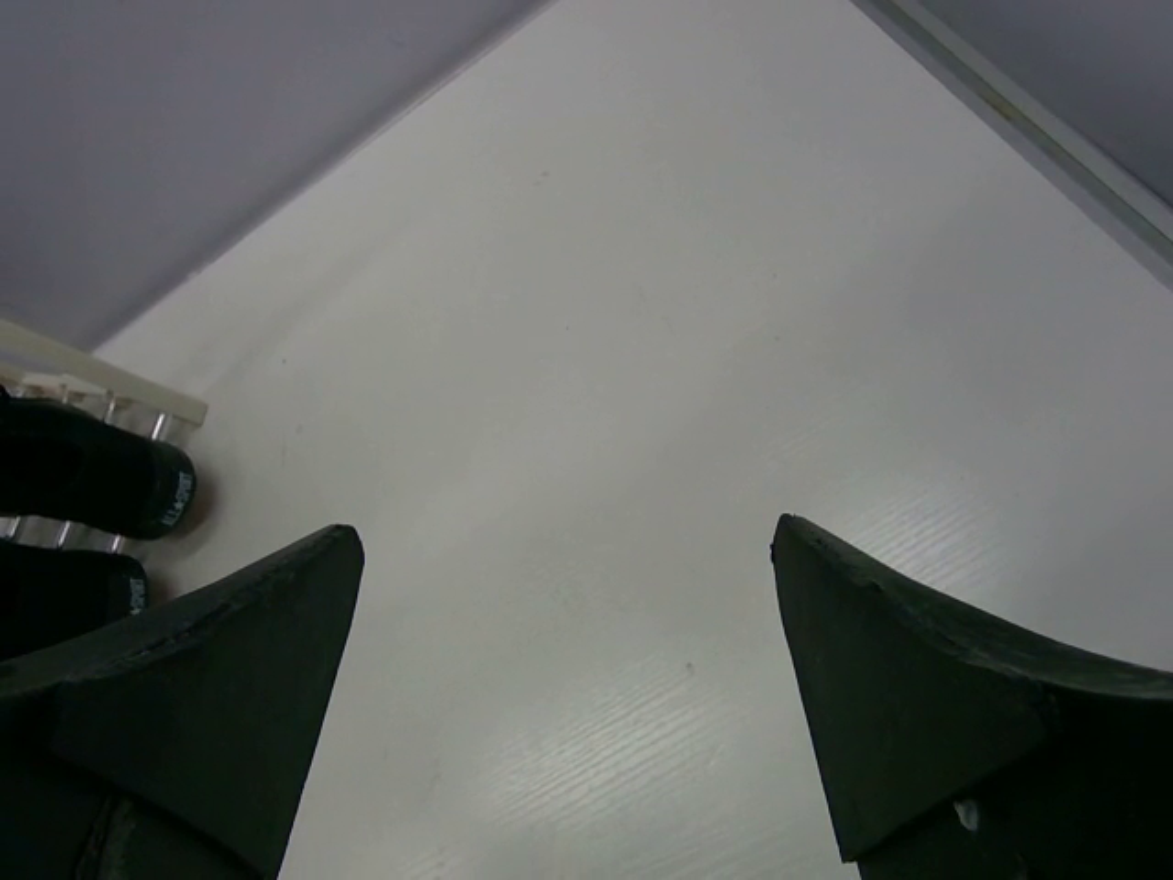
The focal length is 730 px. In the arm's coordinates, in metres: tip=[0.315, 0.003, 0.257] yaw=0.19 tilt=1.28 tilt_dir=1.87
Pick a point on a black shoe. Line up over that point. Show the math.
Black shoe: at (70, 466)
Going straight down, the gripper lands at: (762, 652)
Gap right in the picture ≈ -0.392 m
Gap up in the picture ≈ 0.120 m
Picture right, in the arm's axes = (cos(yaw), sin(yaw)) = (cos(0.19), sin(0.19)) = (0.982, 0.189)
Picture up, in the arm's axes = (-sin(yaw), cos(yaw)) = (-0.189, 0.982)
Move = gap right * picture right + gap up * picture up = -0.392 * (0.982, 0.189) + 0.120 * (-0.189, 0.982) = (-0.408, 0.044) m
New position = tip + move = (0.315, 0.003) + (-0.408, 0.044) = (-0.093, 0.047) m
Length of the move = sqrt((-0.408)^2 + 0.044^2) = 0.410 m
Lined up to begin with (within 0.02 m)? 0.410 >= 0.02, so no
